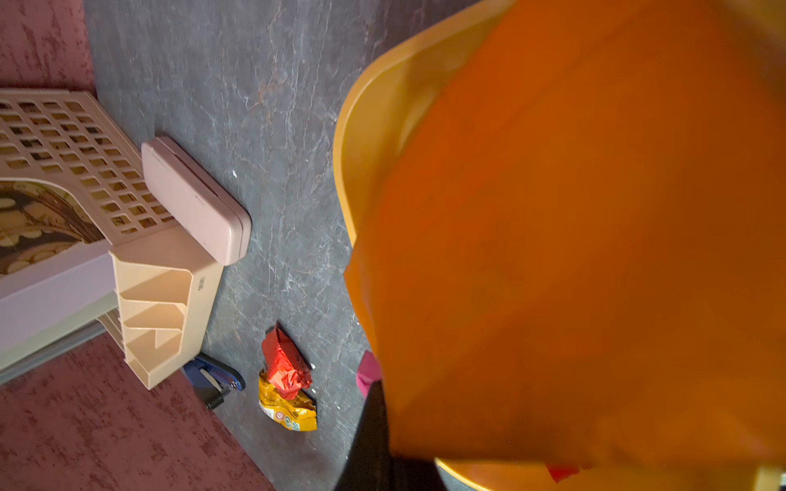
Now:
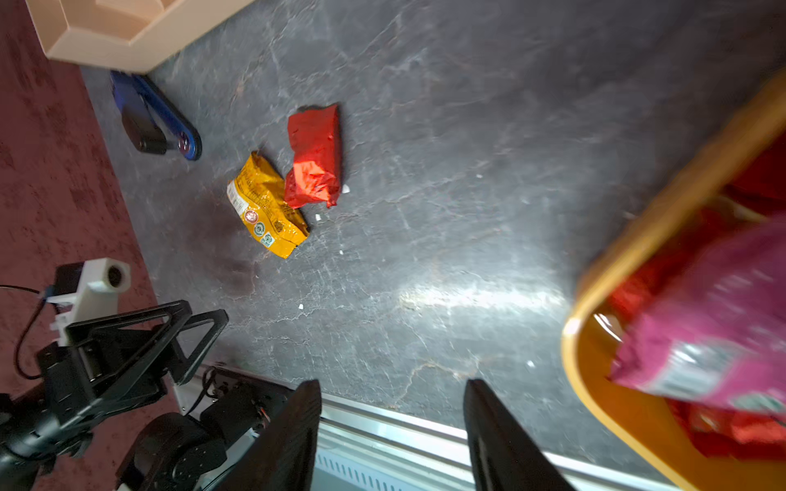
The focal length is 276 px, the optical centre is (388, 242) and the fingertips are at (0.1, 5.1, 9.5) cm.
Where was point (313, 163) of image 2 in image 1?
[280, 370]
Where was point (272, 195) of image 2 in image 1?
[280, 396]
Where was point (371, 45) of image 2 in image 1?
[269, 284]
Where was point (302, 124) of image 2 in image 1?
[266, 346]
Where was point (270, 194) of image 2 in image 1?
[279, 396]
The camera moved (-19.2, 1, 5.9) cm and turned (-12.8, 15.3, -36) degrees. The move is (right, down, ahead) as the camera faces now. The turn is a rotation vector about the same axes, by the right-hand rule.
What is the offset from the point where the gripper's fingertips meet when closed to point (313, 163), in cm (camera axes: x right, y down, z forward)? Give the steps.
Same point in image 1: (280, 370)
Lens distortion: small
With the camera's turn undone = (280, 370) rotated by (12.8, -15.3, 36) degrees = (148, 200)
Disparity in x = 148 − 313 = -165 px
Pixels from centre = 148 − 388 = -240 px
Depth = (focal length × move right − pixels from centre × move ahead) ÷ disparity = (276 × (-19.2) − (-240) × 5.9) ÷ (-165) = (-5299.2 − (-1416)) ÷ (-165) = -3883.2 ÷ (-165) = 23.5 cm
Right of the camera ≈ -6.3 cm
Down from the camera ≈ -6.2 cm
Offset = (right, down, depth) − fingertips = (-6.3, -6.2, 23.5) − (0.1, 5.1, 9.5) = (-6.4, -11.3, 14.0) cm
Would closing now pinch that exact spot? no
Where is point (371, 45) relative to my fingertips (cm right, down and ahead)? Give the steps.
Same point in image 1: (269, 284)
Lens distortion: small
With the camera's turn undone = (269, 284) rotated by (12.8, -15.3, 36) degrees = (186, 108)
Disparity in x = 186 − 371 = -185 px
Pixels from centre = 186 − 388 = -202 px
Depth = (focal length × move right − pixels from centre × move ahead) ÷ disparity = (276 × (-19.2) − (-202) × 5.9) ÷ (-185) = (-5299.2 − (-1191.8)) ÷ (-185) = -4107.4 ÷ (-185) = 22.2 cm
Right of the camera ≈ -1.3 cm
Down from the camera ≈ -14.8 cm
Offset = (right, down, depth) − fingertips = (-1.3, -14.8, 22.2) − (0.1, 5.1, 9.5) = (-1.4, -19.9, 12.7) cm
Would closing now pinch that exact spot? no
